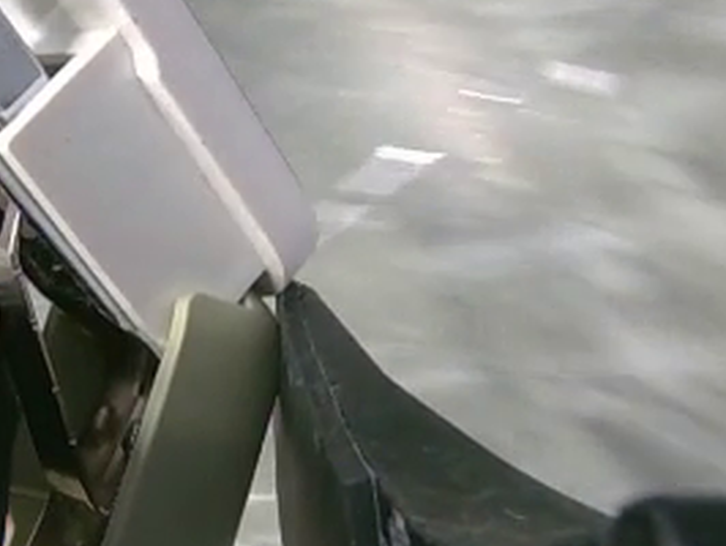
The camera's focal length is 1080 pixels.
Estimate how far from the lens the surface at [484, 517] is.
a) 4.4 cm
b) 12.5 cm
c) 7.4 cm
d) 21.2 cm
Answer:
c)
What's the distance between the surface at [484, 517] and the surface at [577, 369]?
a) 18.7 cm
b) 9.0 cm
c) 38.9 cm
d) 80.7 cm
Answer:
a)
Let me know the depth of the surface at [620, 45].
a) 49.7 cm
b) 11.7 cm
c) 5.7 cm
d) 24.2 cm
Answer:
d)
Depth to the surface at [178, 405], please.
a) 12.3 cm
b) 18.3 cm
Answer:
a)
